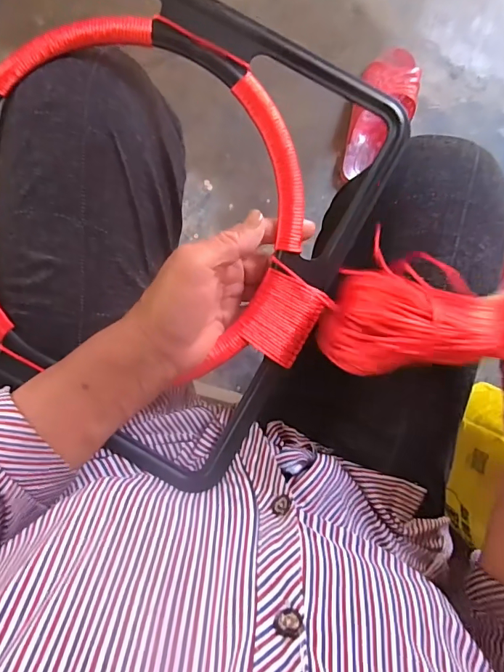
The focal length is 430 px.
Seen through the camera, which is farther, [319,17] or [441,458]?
[319,17]

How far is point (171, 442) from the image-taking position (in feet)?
1.128

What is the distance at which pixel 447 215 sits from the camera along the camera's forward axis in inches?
14.21

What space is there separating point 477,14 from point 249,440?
83.5 cm

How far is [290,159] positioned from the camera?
12.34 inches

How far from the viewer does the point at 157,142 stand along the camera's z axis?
338mm

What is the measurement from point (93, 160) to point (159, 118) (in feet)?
0.260

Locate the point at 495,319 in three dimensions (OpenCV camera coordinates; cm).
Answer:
(14.6, -1.1, 27.8)

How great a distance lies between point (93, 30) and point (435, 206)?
0.294 meters

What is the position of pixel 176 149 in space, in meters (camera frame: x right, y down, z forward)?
(-0.067, -0.163, 0.361)

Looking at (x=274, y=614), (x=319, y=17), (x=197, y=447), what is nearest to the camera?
(x=274, y=614)

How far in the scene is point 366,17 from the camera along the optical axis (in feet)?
2.392

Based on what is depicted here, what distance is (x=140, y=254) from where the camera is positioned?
0.339m

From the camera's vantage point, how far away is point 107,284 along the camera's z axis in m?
0.321

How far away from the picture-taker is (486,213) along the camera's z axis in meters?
0.364

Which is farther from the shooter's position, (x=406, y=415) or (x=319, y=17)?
(x=319, y=17)

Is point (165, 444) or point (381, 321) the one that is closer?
point (381, 321)

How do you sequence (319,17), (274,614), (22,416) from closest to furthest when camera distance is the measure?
1. (274,614)
2. (22,416)
3. (319,17)

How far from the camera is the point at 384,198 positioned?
378 millimetres

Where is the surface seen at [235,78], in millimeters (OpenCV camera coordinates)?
(-13, -186, 301)

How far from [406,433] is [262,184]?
0.499m

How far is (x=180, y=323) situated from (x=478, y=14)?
2.727 feet

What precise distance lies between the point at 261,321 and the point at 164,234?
120mm
